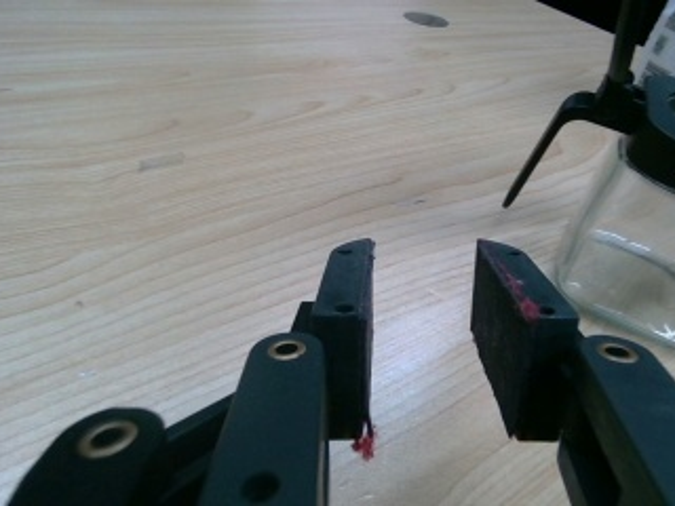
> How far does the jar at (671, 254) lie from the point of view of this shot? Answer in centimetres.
Seen from the camera, the jar at (671, 254) lies at a depth of 15.4 centimetres.
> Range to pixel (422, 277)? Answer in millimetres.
Pixel (422, 277) sits 196 millimetres from the camera.
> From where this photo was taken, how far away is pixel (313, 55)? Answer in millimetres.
Pixel (313, 55) lies at roughly 366 millimetres from the camera.
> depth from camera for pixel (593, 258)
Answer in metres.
From the lens, pixel (593, 258) is about 0.172 metres away.
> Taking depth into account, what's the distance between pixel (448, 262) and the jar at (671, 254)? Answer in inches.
The 3D distance between pixel (448, 262) and the jar at (671, 254) comes to 3.4 inches.
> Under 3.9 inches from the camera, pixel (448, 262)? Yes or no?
No
